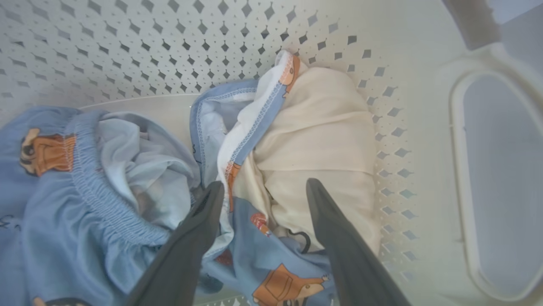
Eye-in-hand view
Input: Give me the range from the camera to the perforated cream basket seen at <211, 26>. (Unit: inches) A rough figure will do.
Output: Approximately 5 inches.
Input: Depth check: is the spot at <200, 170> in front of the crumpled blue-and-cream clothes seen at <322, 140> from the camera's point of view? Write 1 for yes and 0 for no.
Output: 0
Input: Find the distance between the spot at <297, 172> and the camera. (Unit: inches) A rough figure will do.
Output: Approximately 5 inches.
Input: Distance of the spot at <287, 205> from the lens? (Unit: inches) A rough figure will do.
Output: Approximately 6 inches.
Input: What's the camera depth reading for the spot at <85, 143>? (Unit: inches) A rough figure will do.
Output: Approximately 5 inches.
